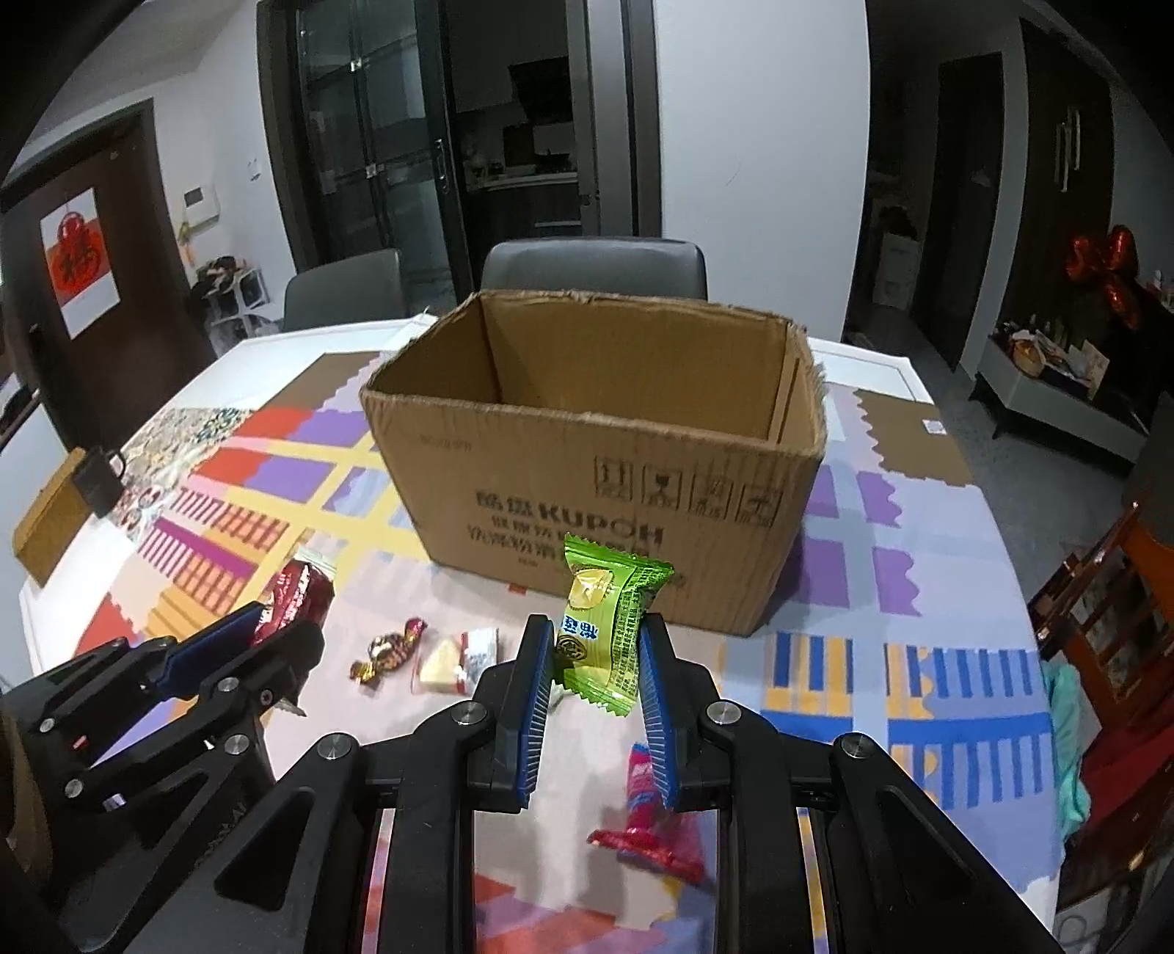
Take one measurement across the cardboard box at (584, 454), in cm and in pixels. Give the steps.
True size ≈ 20.3 cm
Edge pixels: (552, 593), (622, 296)
Size in the image = √((622 - 552)² + (593 - 296)²) = 305 px
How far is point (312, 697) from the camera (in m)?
0.245
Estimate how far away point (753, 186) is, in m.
0.978
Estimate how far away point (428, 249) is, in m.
1.479
